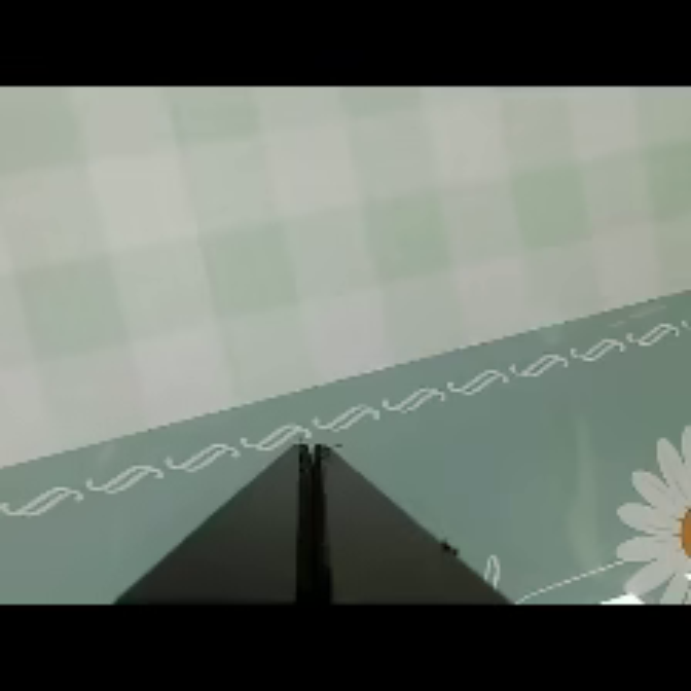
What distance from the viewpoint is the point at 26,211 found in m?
0.307

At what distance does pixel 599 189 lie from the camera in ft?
1.249

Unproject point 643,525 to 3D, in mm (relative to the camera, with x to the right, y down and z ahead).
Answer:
(172, 91, 398)

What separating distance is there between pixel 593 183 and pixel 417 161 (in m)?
0.098

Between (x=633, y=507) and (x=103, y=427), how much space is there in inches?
10.88

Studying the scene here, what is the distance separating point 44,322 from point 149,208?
0.066 meters

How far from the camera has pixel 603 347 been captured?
38.6 cm

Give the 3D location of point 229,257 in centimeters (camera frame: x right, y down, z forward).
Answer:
(-4.1, -4.5, 33.1)

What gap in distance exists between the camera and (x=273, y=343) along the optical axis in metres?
0.338

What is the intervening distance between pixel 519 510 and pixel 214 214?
0.211 m

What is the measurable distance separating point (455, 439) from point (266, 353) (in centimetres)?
10.4

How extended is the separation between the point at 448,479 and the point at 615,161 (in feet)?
0.607

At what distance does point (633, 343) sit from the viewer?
39.1 centimetres

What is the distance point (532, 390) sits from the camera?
376 mm

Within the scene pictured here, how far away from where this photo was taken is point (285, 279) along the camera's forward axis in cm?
33.8

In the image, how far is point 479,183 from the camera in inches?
14.25

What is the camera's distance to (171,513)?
0.329m

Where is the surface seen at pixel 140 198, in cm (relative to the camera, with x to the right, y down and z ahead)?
(-7.8, -6.8, 31.9)
